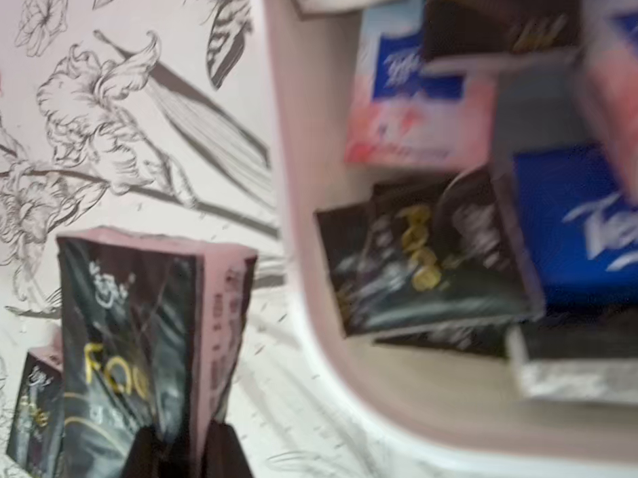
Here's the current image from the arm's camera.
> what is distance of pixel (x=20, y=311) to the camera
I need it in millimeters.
around 283mm
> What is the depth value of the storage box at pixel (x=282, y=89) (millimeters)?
around 185mm
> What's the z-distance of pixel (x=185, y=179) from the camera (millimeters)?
around 257mm
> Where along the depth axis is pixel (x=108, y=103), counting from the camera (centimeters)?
around 27.3cm
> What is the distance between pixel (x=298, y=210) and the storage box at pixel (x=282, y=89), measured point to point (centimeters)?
around 4.7cm
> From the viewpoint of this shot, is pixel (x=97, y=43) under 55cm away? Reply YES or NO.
YES
